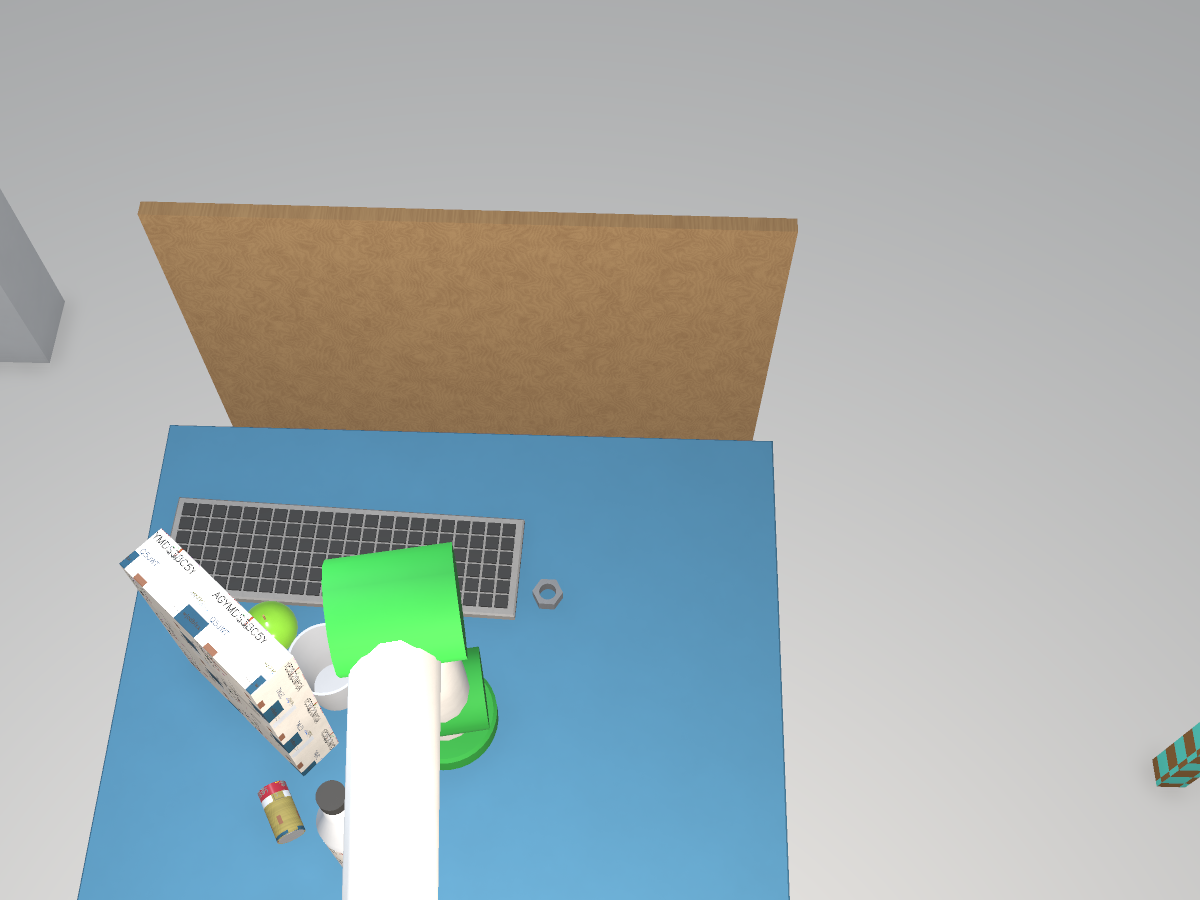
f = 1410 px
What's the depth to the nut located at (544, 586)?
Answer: Depth: 171 centimetres.
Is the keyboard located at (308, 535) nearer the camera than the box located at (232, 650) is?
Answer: No
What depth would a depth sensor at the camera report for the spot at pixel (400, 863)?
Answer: Roughly 102 centimetres.
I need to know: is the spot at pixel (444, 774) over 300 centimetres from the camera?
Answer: No
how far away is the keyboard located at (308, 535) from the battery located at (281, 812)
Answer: It comes to 34 centimetres.
